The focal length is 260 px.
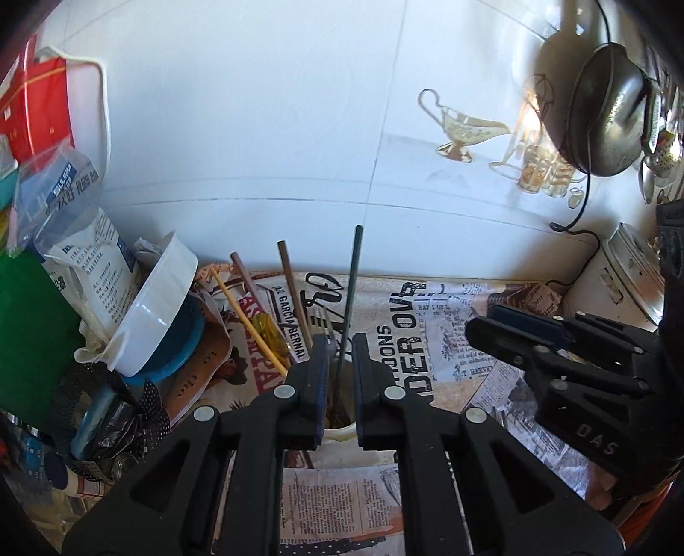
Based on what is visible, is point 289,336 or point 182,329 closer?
point 182,329

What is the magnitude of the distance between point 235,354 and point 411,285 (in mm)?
278

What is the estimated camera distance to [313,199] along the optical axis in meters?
0.31

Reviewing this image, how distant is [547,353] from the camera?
0.09m

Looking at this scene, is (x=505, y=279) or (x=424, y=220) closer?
(x=424, y=220)

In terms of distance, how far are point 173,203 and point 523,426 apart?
610 millimetres

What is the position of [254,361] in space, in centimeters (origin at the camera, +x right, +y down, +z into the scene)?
(-12.1, 11.8, 33.4)

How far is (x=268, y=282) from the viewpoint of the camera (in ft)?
1.20

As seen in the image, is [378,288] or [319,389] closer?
[319,389]

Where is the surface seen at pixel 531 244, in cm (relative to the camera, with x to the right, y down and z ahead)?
(35.0, -5.7, 39.3)

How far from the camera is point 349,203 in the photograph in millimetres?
323

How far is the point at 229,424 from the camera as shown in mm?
64

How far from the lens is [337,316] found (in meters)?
0.41

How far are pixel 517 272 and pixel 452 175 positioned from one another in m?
0.28

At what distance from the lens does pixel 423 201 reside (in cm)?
32.6

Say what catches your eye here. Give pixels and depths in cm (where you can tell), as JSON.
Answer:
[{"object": "strainer", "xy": [665, 155]}, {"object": "mug", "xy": [339, 430], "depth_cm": 20.7}, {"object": "green utensil", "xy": [350, 290]}]

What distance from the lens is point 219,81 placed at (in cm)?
19.4

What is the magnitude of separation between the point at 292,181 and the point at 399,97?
0.519 feet
